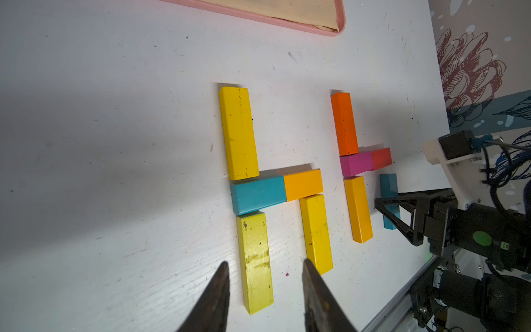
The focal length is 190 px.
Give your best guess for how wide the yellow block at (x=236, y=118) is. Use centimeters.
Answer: roughly 3.1 centimeters
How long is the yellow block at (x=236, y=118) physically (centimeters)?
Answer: roughly 9.0 centimeters
